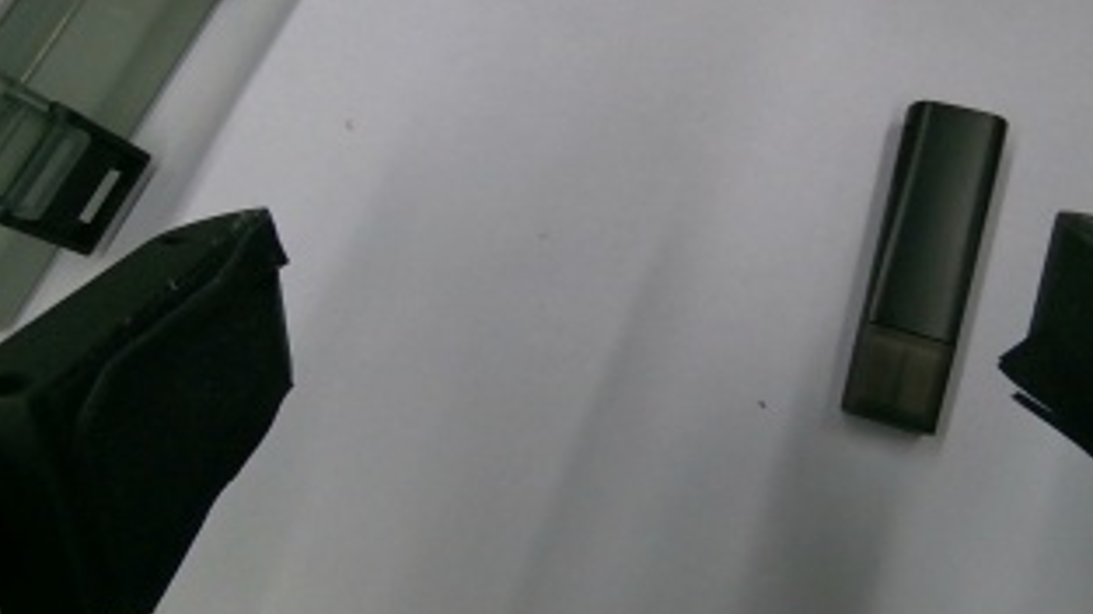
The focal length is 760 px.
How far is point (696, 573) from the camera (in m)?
0.135
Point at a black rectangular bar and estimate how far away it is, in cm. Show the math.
Location: (951, 144)
Endpoints: (889, 422), (959, 109)
Size in pixels = √((959 − 889)² + (422 − 109)²) = 321 px
True size ≈ 6.0 cm
Distance = focal length × true size / size in pixels = 760 × 6.0 / 321 = 14.2 cm
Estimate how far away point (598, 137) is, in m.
0.163
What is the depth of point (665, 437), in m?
0.143
